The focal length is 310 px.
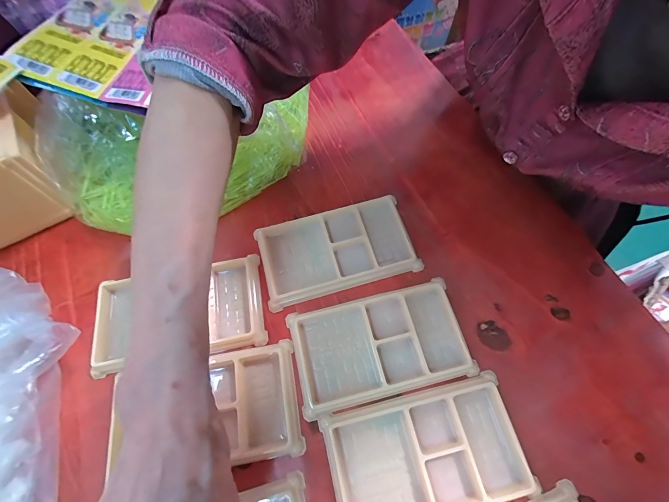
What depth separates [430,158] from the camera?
1.061 ft

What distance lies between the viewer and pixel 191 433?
0.514ft

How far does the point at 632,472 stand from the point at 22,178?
50.7 cm

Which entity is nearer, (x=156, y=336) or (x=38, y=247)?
(x=156, y=336)

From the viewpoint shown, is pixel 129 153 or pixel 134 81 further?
pixel 129 153

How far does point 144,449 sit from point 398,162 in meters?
0.300

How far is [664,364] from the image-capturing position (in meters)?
0.241

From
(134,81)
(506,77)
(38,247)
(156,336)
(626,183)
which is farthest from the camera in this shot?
(38,247)

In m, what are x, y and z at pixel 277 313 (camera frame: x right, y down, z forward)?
(-0.048, 0.053, 0.262)

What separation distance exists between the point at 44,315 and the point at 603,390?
0.418 metres

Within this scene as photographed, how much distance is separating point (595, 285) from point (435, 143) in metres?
0.197

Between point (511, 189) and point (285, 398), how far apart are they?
0.279 meters

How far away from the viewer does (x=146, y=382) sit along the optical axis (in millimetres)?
156

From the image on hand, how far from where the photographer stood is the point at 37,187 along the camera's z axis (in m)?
0.266

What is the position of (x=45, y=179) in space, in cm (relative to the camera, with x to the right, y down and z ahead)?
(-24.9, -6.2, 26.8)

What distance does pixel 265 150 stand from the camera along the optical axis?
0.305 meters

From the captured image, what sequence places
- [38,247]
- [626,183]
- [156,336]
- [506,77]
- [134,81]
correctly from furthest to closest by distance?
[38,247] → [134,81] → [506,77] → [626,183] → [156,336]

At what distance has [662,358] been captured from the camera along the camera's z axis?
0.799ft

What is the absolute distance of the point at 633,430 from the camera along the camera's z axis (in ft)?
0.732

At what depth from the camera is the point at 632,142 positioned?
0.593ft

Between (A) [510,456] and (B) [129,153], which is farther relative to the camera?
(B) [129,153]

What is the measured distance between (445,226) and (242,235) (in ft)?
0.626

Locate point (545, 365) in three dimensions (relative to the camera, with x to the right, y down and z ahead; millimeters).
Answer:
(165, 90, 243)
